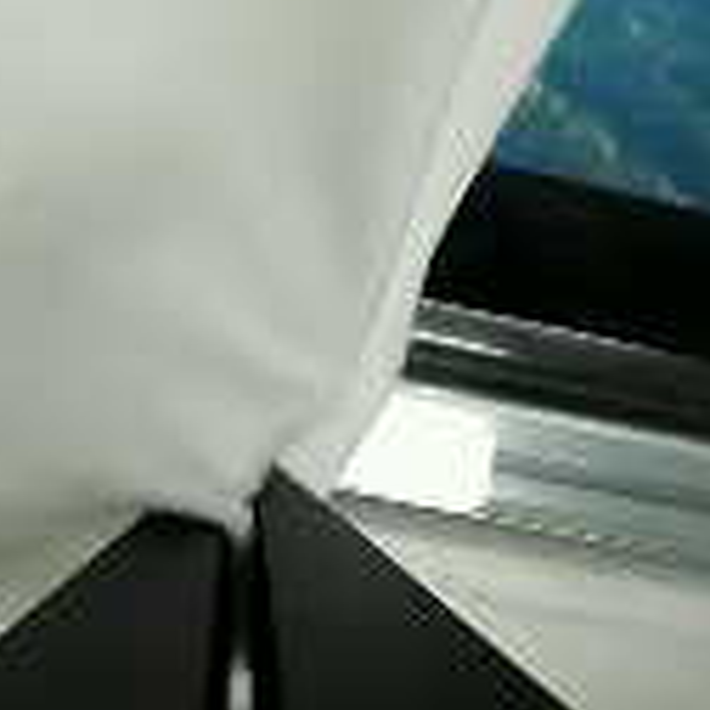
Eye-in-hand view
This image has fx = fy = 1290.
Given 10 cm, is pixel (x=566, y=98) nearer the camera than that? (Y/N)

N

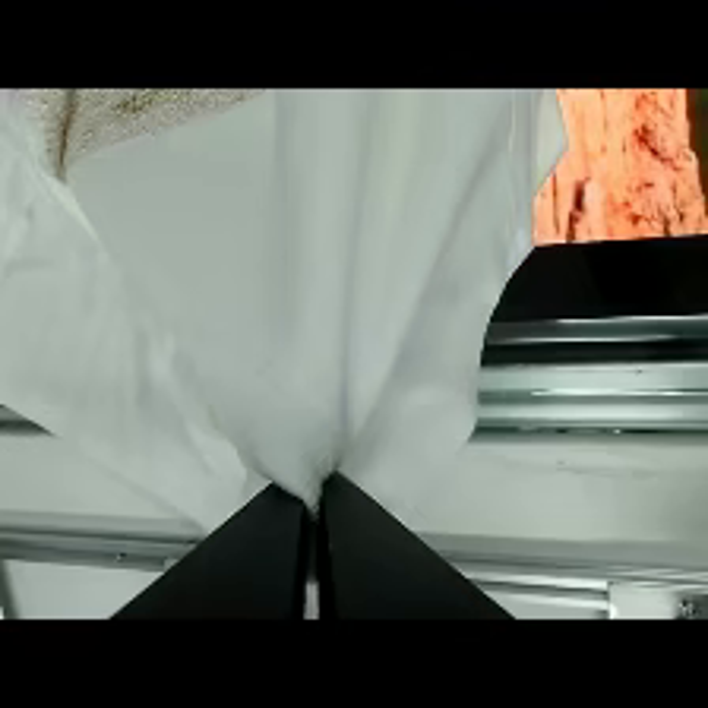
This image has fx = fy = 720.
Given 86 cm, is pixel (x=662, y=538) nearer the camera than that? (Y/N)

Y

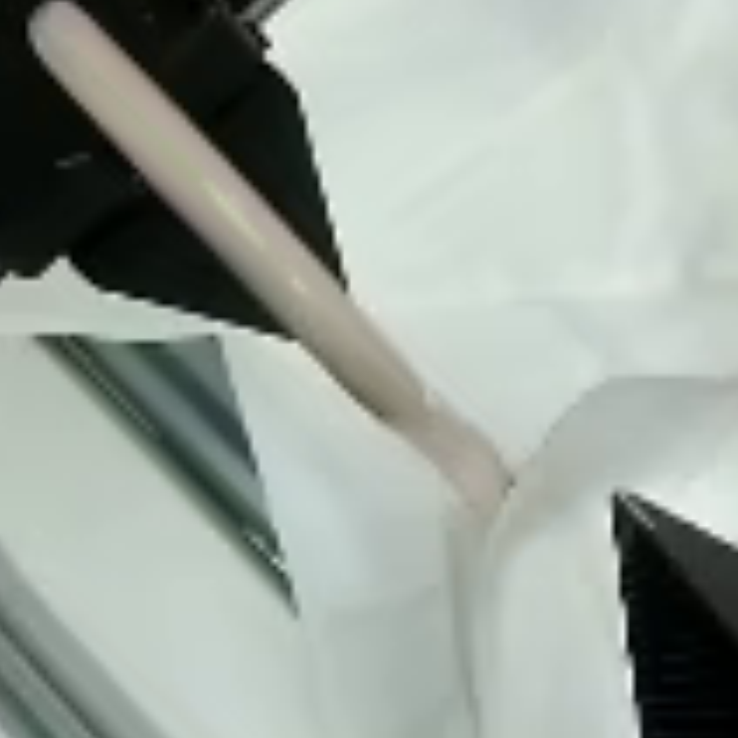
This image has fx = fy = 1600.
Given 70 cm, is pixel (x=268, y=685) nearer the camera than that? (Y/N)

Y

